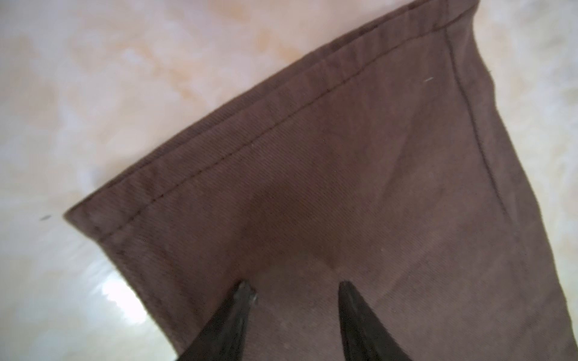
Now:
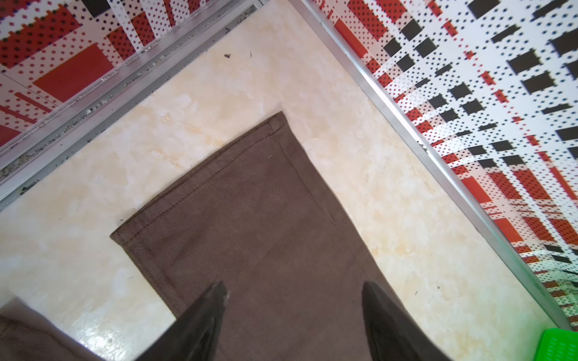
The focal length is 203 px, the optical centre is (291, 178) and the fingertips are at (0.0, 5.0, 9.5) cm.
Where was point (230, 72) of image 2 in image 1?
out of view
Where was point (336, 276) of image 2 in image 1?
[503, 341]
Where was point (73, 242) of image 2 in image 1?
out of view
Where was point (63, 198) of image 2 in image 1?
out of view
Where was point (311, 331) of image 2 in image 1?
out of view
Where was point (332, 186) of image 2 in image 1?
[526, 169]
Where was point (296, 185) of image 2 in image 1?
[468, 153]
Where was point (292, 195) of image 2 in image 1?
[456, 172]
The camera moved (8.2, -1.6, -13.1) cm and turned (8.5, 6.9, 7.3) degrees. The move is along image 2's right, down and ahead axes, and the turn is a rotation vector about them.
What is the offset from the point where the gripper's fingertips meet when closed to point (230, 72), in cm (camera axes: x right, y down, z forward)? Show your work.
In image 1: out of view, so can't triangulate
Depth by eye ≈ 25.3 cm
Right of the camera ≈ -7.7 cm
Down from the camera ≈ -12.4 cm
From the fingertips = (right, down, depth) - fingertips = (-7.7, -12.4, 25.3) - (0.0, 5.0, 9.5) = (-7.7, -17.4, 15.8) cm
Between the fingers? no
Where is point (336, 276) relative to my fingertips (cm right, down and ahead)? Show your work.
In image 1: (503, 341)
Lens distortion: small
Without the rotation = (503, 341) rotated by (-8.5, -6.9, -7.3) degrees = (499, 344)
Parallax in x = 499 - 336 = 163 px
Pixels from centre = 499 - 291 = 208 px
Depth = (focal length × move right - pixels from centre × move ahead) / parallax = (203 × 8.2 - 208 × (-13.1)) / 163 = (1664.6 - (-2724.8)) / 163 = 4389.4 / 163 = 26.9 cm
Right of the camera ≈ 5.9 cm
Down from the camera ≈ 12.2 cm
From the fingertips = (right, down, depth) - fingertips = (5.9, 12.2, 26.9) - (0.0, 5.0, 9.5) = (5.9, 7.2, 17.4) cm
Between the fingers? no
